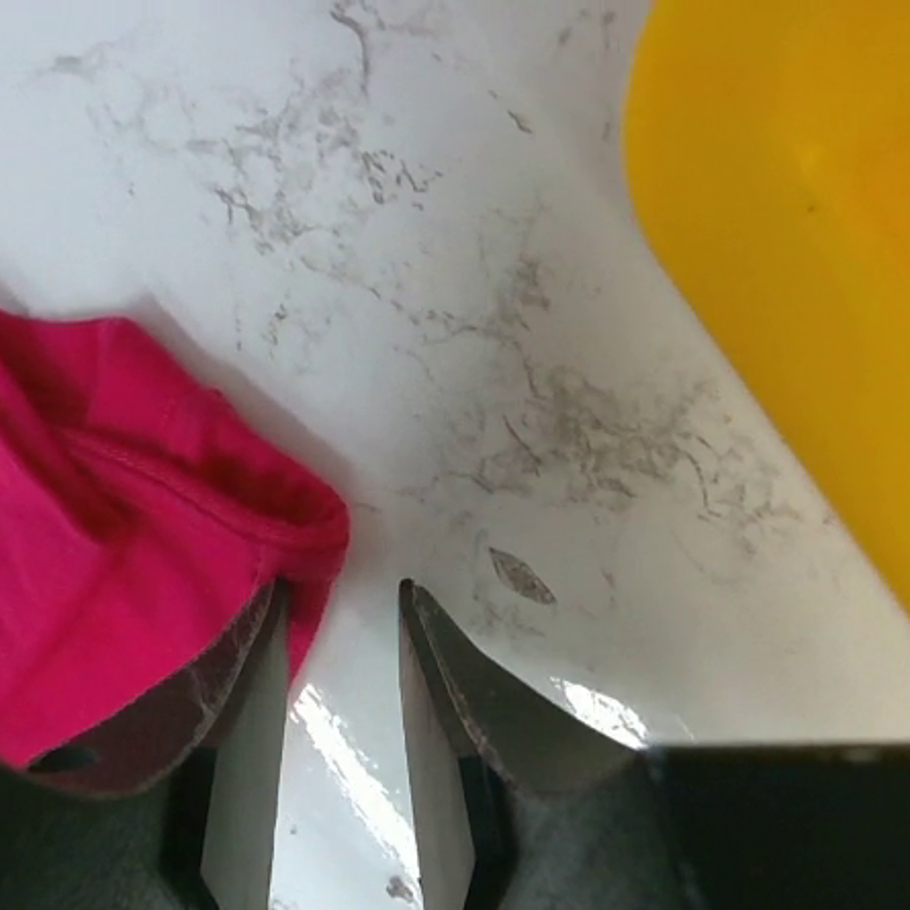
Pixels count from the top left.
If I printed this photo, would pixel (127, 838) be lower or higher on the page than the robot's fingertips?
lower
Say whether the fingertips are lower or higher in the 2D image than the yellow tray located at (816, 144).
lower
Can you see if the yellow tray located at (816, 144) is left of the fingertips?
no
